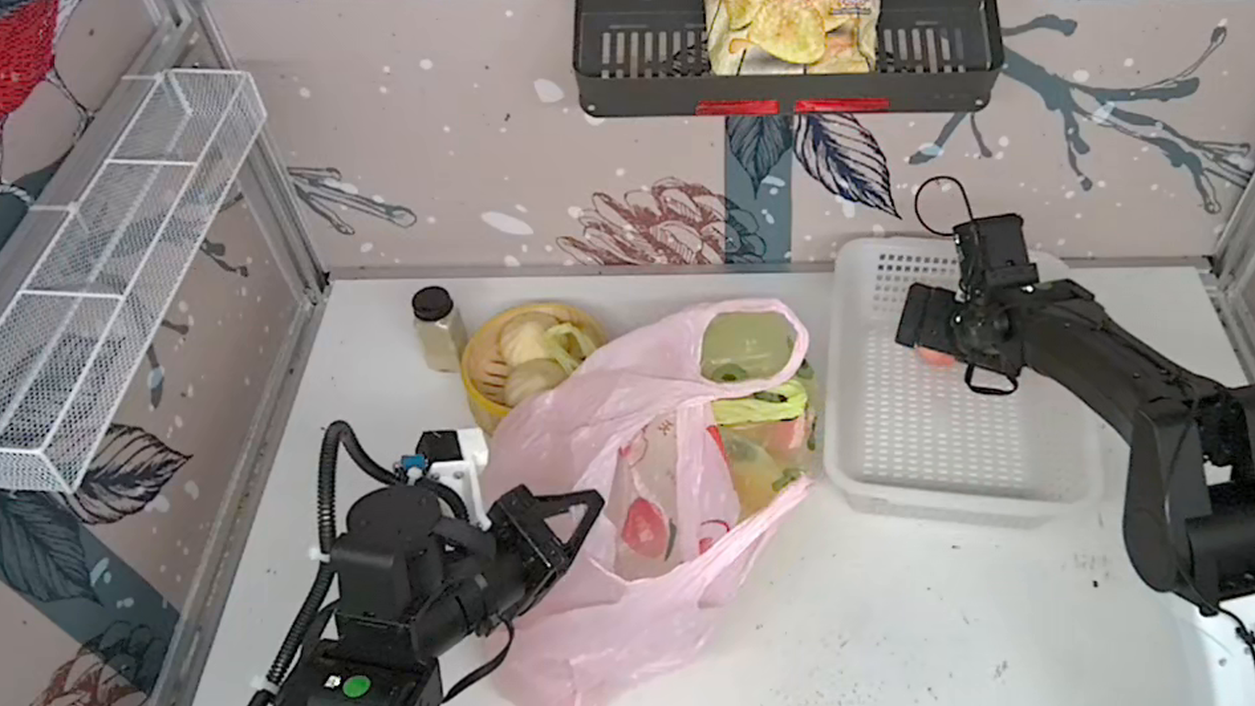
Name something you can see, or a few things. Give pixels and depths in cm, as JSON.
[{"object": "white wire mesh basket", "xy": [89, 275], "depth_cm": 80.0}, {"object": "spice jar pale contents", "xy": [435, 313], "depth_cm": 106.3}, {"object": "black wire shelf basket", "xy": [641, 40], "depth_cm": 95.8}]
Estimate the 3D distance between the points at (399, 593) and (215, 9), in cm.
73.0
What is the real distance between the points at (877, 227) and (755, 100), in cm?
38.6
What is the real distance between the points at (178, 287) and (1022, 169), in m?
0.931
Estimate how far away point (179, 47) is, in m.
0.956
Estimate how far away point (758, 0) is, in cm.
87.3
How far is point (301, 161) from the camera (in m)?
1.154
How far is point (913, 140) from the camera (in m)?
1.167
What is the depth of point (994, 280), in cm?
87.2
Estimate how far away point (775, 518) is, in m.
0.694
